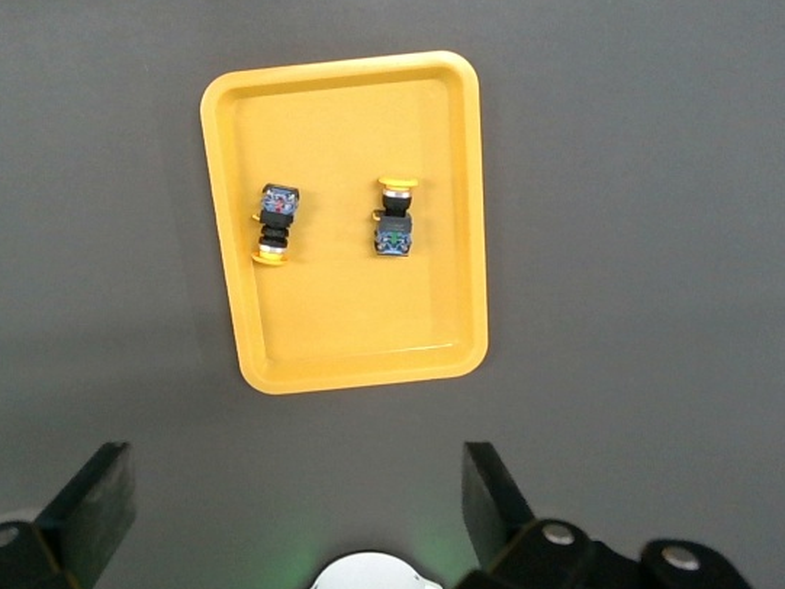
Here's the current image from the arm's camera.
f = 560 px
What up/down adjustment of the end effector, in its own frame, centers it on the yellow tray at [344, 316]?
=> down: 0.049m
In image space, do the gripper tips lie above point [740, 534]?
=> yes
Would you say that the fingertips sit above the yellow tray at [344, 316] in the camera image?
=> no
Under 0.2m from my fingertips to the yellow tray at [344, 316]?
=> no
